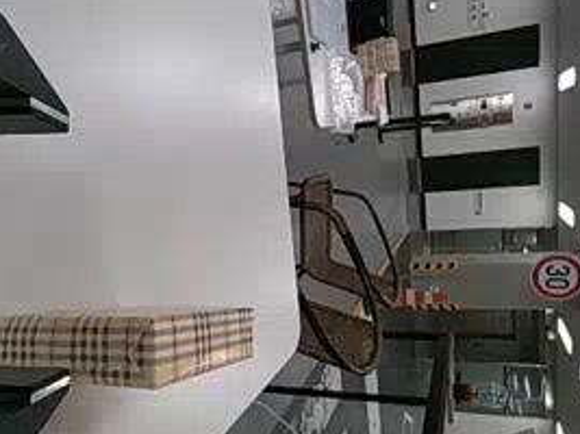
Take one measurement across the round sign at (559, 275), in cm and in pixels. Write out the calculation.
Actual size ≈ 42.5 cm
Opposite edges: (559, 254), (559, 300)
Size in pixels = 300 - 254 = 46 px
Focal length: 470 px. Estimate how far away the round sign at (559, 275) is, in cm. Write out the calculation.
Depth = focal length * actual size / size in pixels = 470 * 42.5 / 46 = 434.2 cm
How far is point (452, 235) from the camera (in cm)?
899.8
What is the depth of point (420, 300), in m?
4.733
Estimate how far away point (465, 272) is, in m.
6.288
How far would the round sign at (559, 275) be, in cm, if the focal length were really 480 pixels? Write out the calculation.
Depth = focal length * actual size / size in pixels = 480 * 42.5 / 46 = 443.5 cm
